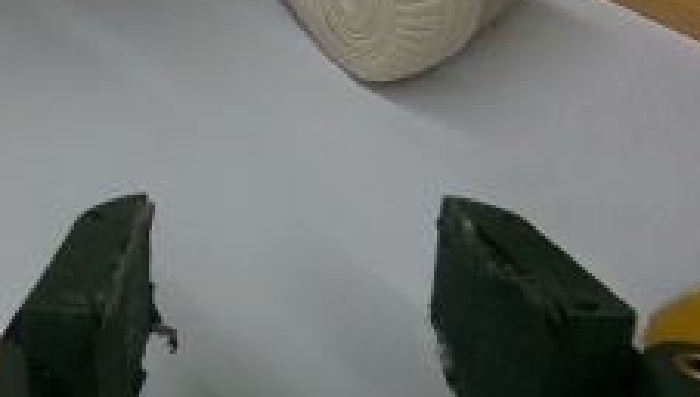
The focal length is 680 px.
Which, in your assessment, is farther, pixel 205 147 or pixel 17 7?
pixel 17 7

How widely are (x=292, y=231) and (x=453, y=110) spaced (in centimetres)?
6.5

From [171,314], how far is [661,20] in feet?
0.610

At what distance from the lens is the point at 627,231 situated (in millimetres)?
182

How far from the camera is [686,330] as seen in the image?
0.413ft

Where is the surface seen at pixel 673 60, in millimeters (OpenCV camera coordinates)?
(98, -43, 228)

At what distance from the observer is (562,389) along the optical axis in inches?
2.90

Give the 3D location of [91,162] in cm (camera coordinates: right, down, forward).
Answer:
(-6.9, -1.0, 17.2)

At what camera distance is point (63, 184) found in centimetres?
16.6

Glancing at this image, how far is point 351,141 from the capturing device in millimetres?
189

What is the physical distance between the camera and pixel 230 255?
160 mm

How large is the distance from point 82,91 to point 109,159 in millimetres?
29

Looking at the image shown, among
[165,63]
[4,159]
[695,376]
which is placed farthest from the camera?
[165,63]

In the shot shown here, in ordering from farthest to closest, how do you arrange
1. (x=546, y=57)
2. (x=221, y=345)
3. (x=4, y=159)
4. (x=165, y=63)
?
(x=546, y=57) > (x=165, y=63) > (x=4, y=159) > (x=221, y=345)

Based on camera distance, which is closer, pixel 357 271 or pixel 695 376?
pixel 695 376

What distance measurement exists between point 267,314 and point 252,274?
0.037 ft

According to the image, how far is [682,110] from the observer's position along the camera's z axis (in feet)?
0.702

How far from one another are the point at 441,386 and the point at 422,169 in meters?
0.061

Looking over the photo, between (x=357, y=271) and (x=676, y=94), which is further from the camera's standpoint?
(x=676, y=94)

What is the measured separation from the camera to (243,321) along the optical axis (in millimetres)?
150

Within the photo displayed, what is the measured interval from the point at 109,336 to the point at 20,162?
0.119 metres

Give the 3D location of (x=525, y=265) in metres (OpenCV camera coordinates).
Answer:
(0.019, 0.008, 0.081)

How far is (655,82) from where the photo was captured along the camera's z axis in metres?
0.220
